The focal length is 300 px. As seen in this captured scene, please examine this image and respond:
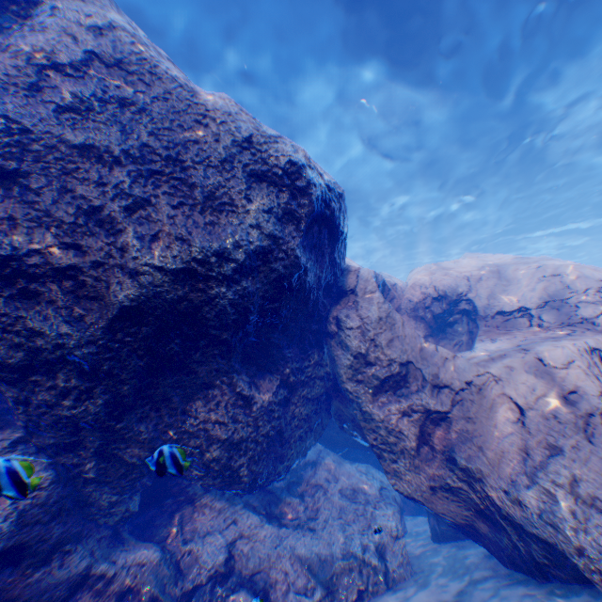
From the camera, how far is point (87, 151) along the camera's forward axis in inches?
126

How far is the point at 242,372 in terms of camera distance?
448 centimetres

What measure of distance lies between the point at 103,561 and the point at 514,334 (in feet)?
22.9

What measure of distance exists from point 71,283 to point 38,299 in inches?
11.8

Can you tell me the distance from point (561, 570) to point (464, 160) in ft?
47.7

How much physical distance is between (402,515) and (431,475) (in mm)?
3279

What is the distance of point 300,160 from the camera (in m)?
3.97

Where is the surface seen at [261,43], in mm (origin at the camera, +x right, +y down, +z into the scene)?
(-1098, -7238, 8469)

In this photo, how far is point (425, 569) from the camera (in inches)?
188

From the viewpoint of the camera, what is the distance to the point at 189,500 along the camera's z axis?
4.82 meters

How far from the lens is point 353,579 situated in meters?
4.58

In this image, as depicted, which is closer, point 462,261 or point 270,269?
point 270,269

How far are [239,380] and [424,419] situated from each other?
9.43 feet

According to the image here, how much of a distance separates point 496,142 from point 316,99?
7836 millimetres

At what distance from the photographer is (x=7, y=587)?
2900 mm

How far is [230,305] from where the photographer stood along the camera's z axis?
370 centimetres

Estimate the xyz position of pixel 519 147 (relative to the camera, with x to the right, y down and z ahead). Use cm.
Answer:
(924, -649, 1271)

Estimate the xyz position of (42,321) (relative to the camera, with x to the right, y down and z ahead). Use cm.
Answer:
(-242, 19, 282)

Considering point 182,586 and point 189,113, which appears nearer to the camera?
point 189,113

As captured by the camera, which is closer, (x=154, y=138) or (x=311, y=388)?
(x=154, y=138)

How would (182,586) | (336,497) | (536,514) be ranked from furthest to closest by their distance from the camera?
(336,497) → (182,586) → (536,514)

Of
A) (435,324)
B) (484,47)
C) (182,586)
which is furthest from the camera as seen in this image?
(484,47)

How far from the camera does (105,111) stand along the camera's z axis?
329 cm
